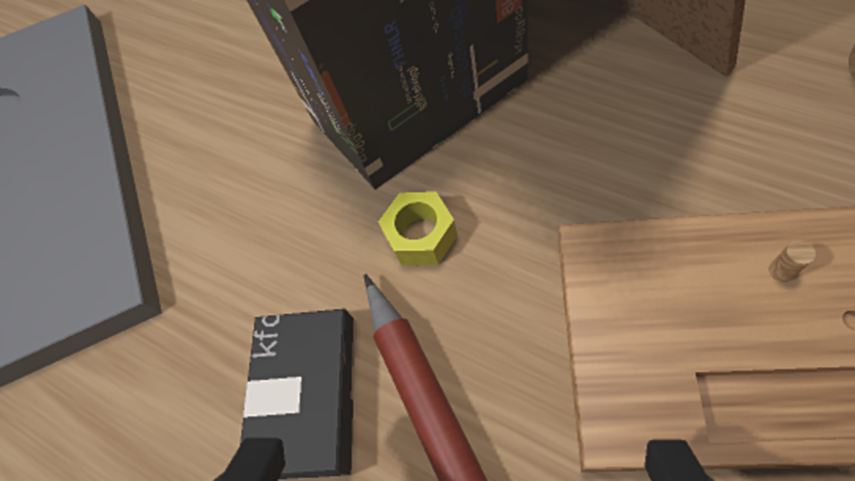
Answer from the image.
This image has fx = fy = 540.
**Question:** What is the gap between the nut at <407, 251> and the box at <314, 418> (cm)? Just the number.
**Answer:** 3

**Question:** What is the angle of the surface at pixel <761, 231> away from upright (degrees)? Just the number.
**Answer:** 90

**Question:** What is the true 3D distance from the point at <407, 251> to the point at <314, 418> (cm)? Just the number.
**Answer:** 7

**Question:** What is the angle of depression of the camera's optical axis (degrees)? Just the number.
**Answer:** 61

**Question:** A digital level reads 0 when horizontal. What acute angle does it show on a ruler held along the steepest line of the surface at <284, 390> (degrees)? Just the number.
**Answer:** 0

